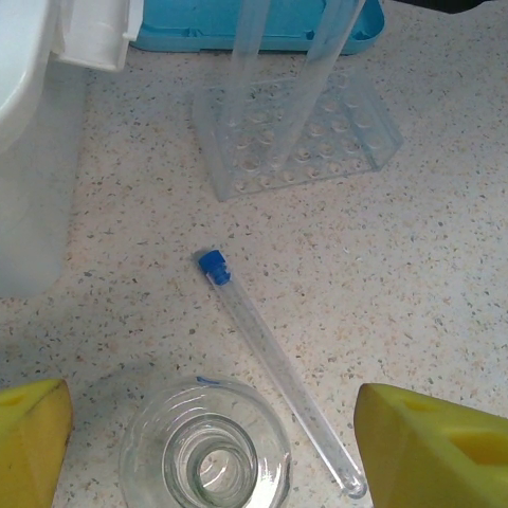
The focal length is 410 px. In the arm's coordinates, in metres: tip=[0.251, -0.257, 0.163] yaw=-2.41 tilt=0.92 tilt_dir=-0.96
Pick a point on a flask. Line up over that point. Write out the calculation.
Flask: at (206, 459)
Where the gripper would land: (179, 424)
Gap right in the image ≈ 0.010 m
Gap up in the image ≈ -0.014 m
Image right, in the arm's axes = (cos(yaw), sin(yaw)) = (cos(-2.41), sin(-2.41)) = (-0.744, -0.668)
Image up, in the arm's axes = (-sin(yaw), cos(yaw)) = (0.668, -0.744)
Move = gap right × image right + gap up × image up = 0.010 × (-0.744, -0.668) + (-0.014) × (0.668, -0.744) = (-0.017, 0.004) m
New position = tip + move = (0.251, -0.257) + (-0.017, 0.004) = (0.234, -0.253) m
Length of the move = √((-0.017)² + 0.004²) = 0.017 m
Lined up before the move (within 0.02 m)? 0.017 < 0.02, so yes
